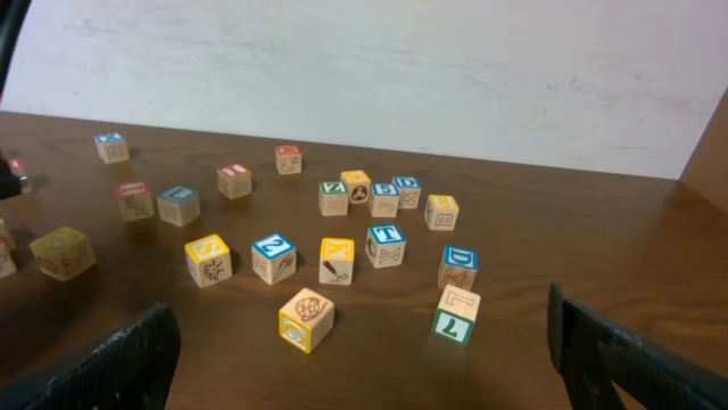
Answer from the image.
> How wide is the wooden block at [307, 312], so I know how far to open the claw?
3.7 cm
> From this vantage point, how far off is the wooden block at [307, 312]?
27.0 cm
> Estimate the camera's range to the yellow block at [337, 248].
33.6 cm
